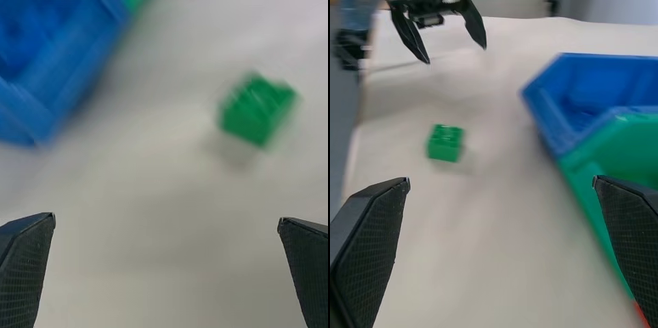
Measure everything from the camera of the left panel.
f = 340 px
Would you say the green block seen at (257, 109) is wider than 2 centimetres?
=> yes
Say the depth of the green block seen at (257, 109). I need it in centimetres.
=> 18.7
